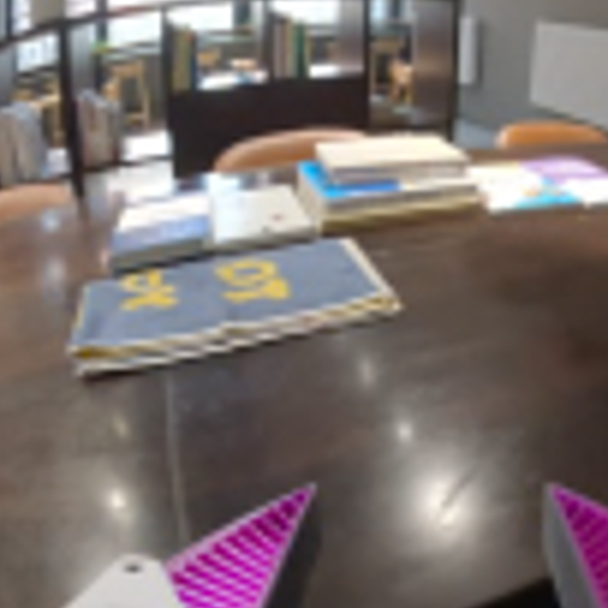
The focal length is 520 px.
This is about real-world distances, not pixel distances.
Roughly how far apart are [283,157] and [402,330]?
0.739 m

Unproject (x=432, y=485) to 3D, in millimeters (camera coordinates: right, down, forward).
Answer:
(90, 135, 362)

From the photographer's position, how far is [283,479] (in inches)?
15.14

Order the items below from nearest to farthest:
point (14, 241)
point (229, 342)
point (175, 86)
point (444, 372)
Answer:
point (444, 372) < point (229, 342) < point (14, 241) < point (175, 86)

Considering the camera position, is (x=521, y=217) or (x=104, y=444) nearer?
(x=104, y=444)

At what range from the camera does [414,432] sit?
1.353ft

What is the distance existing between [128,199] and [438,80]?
1538 millimetres

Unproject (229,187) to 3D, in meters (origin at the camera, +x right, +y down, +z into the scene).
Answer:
(-0.150, -0.221, 0.992)

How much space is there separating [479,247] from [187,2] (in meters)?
1.503

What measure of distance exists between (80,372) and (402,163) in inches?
21.96

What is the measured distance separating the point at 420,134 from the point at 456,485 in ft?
6.048

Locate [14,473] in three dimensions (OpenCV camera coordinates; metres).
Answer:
(-0.272, 0.150, 0.398)

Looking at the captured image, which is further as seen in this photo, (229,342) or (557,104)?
(557,104)

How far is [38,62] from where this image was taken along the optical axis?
455.3cm

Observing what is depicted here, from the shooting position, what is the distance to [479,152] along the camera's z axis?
1129 mm

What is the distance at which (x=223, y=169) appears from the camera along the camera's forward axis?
1.121 meters

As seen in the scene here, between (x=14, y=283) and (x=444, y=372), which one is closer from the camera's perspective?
(x=444, y=372)

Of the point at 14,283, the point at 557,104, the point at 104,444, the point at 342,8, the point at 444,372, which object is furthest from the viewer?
the point at 557,104

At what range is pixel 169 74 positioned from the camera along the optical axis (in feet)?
5.460

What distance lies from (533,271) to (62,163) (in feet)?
6.126

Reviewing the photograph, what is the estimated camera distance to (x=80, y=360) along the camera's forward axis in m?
0.521

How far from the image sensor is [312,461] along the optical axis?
39.7 centimetres

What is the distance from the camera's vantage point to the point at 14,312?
0.647 metres
